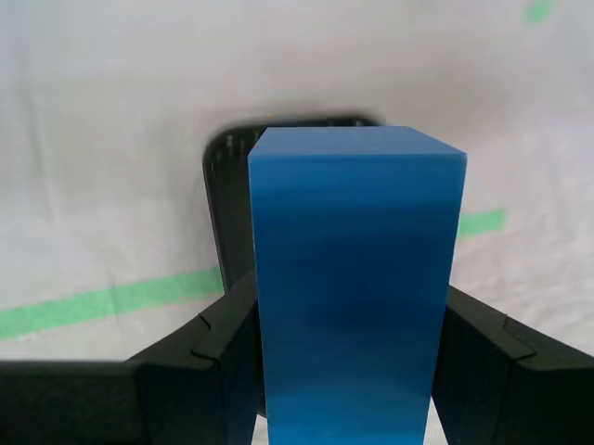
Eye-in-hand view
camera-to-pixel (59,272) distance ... 25.7 centimeters.
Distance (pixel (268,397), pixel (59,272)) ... 23.9 centimeters.
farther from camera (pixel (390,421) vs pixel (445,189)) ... Pixel (390,421).
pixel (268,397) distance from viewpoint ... 8.6 centimeters.
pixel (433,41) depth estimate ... 35.5 centimeters.
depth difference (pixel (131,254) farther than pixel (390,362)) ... 18.7 centimeters.
